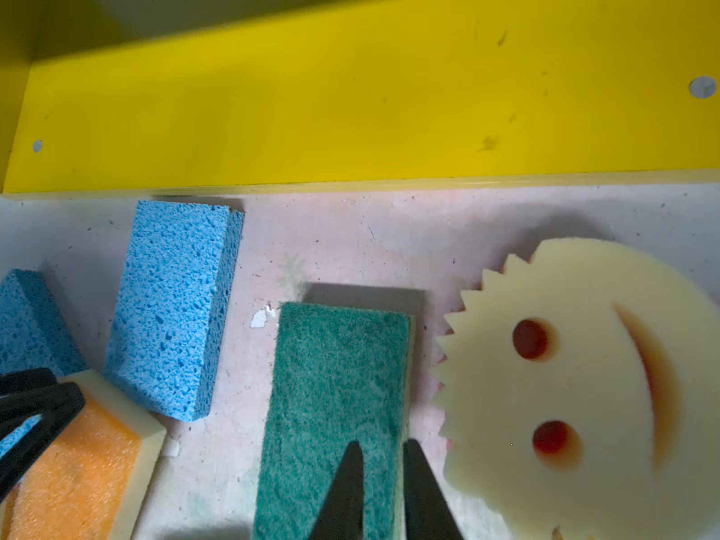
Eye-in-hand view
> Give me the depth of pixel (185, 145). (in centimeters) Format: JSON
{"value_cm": 21.4}
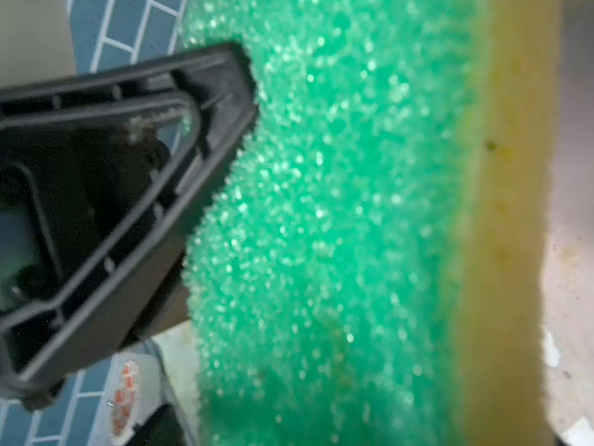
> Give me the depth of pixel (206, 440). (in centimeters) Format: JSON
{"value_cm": 8.1}
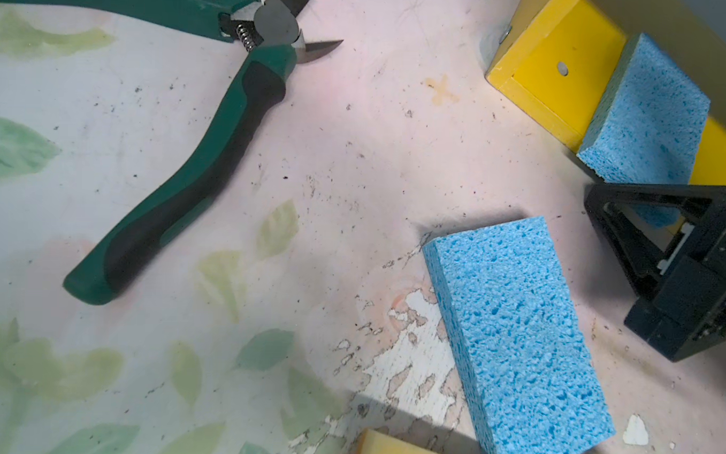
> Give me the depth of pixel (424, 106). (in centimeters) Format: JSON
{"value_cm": 22.8}
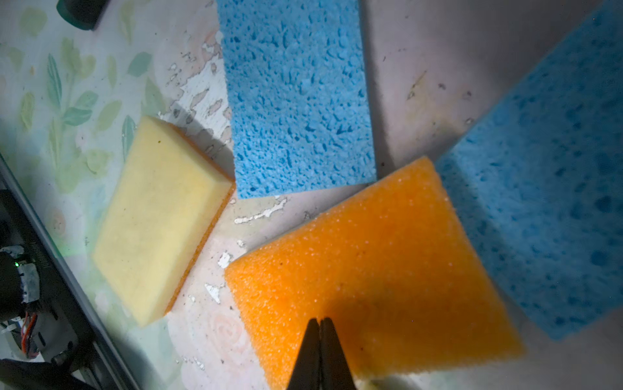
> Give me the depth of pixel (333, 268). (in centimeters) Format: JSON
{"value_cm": 9.2}
